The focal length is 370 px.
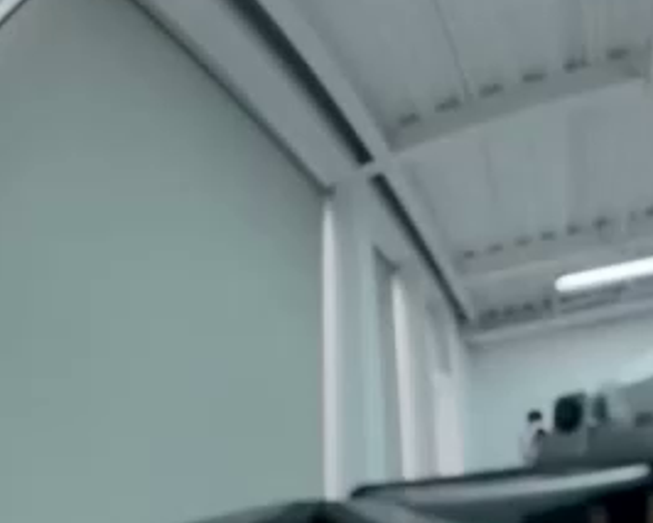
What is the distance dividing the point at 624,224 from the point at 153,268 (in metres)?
3.419

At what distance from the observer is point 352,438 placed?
4.392 feet

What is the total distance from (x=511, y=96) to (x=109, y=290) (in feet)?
6.567

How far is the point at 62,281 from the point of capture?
2.166 ft

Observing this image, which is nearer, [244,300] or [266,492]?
[266,492]

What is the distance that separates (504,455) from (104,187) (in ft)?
13.815

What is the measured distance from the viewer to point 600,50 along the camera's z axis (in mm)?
1550

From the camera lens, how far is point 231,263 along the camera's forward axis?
1174 millimetres

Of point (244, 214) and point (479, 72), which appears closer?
point (244, 214)

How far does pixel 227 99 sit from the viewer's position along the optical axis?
4.703 feet

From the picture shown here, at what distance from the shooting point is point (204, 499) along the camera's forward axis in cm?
78.1

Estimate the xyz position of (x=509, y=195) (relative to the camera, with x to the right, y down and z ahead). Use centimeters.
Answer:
(131.3, -50.2, 255.4)

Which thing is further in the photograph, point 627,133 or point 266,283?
point 627,133

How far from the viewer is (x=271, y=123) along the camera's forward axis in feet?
5.342

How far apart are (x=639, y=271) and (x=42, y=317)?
4.004 m

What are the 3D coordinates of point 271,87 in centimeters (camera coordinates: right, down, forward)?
(-22.5, -73.8, 150.7)

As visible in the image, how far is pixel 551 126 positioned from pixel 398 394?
6.170 feet

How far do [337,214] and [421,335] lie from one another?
1.047 m

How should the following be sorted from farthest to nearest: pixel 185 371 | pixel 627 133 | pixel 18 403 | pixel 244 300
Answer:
pixel 627 133
pixel 244 300
pixel 185 371
pixel 18 403

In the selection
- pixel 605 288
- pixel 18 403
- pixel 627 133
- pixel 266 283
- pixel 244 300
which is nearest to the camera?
pixel 18 403

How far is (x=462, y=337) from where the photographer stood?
13.217 feet

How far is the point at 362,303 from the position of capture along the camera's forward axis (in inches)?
64.07

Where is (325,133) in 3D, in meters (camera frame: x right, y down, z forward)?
(-0.003, -0.613, 1.758)
